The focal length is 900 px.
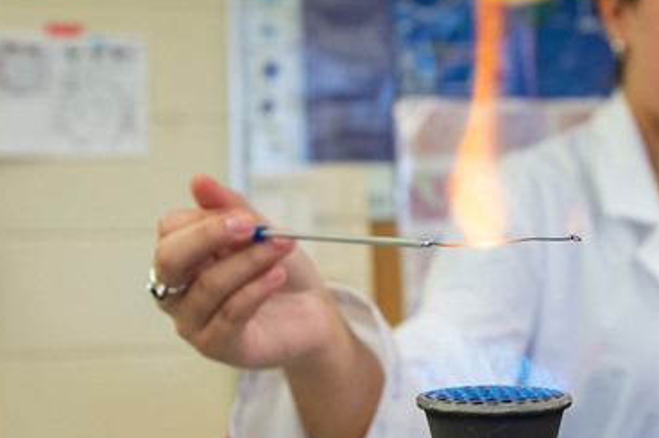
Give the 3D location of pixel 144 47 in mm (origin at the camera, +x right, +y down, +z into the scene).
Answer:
(-335, -318, 1759)

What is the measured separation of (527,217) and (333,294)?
22.2 inches

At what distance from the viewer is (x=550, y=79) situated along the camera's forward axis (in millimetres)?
1908

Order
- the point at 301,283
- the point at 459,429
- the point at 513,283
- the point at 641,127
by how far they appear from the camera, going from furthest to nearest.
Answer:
1. the point at 641,127
2. the point at 513,283
3. the point at 301,283
4. the point at 459,429

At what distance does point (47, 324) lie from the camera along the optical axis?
5.02 feet

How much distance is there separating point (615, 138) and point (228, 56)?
2.63ft

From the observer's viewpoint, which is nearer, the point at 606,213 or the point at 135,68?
the point at 606,213

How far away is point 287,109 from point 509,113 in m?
0.48

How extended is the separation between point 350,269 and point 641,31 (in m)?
0.59

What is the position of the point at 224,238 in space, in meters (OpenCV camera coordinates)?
(-0.06, 0.01, 0.57)

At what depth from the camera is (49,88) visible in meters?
1.68

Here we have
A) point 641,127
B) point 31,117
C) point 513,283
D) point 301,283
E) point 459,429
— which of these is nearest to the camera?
point 459,429

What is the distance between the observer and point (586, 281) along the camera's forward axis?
1.17 meters

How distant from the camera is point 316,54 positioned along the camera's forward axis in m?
1.83

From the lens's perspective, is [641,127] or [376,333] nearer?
[376,333]

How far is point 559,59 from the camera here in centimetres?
191

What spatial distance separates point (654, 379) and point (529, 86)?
933 millimetres

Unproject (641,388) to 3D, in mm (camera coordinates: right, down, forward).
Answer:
(405, 221, 1116)

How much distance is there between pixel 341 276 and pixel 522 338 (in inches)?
14.7

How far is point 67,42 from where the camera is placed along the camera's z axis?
5.64 ft

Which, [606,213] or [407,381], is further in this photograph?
[606,213]

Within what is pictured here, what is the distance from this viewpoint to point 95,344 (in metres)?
1.53

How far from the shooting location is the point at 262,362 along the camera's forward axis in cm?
67
